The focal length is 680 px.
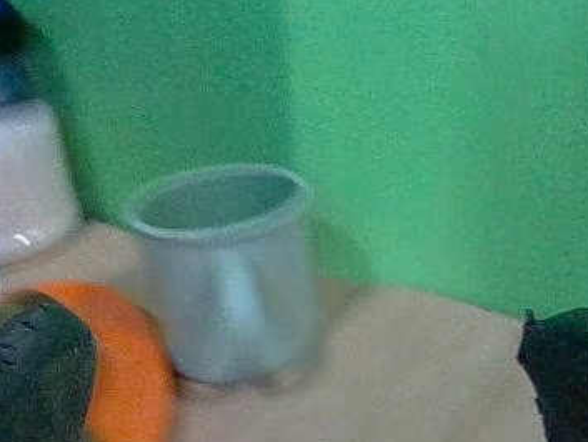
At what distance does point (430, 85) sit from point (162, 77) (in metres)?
0.183

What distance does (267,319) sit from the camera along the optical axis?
0.295m

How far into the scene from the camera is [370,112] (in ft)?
1.171

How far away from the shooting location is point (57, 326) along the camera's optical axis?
0.288ft

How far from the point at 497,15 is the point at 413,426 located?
0.180m

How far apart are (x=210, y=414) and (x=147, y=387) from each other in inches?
1.26

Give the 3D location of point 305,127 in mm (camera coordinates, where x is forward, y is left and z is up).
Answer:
(384, -6, 52)

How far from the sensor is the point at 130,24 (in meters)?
0.433

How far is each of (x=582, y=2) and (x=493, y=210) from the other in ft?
0.330

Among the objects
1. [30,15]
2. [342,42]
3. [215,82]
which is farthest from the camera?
[30,15]

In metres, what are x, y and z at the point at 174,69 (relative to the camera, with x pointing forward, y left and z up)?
(0.426, 0.075, 0.094)

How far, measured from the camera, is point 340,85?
36.2 centimetres

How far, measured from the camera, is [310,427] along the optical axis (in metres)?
0.287

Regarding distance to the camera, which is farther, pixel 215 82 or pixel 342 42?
pixel 215 82

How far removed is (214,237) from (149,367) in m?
0.081

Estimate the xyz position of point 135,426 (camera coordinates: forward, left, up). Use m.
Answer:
(0.279, 0.067, -0.087)

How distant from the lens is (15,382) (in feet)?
0.238

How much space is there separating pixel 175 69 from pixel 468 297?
0.224m

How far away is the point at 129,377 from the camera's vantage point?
0.313 metres

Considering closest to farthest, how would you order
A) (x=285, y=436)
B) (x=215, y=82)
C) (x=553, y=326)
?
(x=553, y=326) < (x=285, y=436) < (x=215, y=82)

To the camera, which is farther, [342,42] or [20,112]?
[20,112]

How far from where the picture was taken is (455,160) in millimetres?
339

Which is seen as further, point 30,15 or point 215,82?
point 30,15
